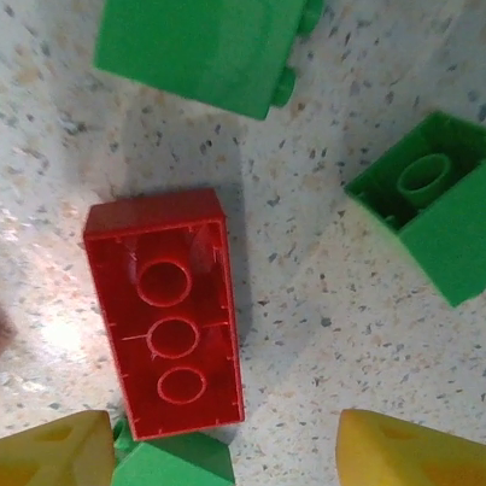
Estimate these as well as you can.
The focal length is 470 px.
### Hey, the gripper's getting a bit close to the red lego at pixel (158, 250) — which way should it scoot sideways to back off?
right

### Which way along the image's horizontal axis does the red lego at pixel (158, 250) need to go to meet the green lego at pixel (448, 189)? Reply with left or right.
right

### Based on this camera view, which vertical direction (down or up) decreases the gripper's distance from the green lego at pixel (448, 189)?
up

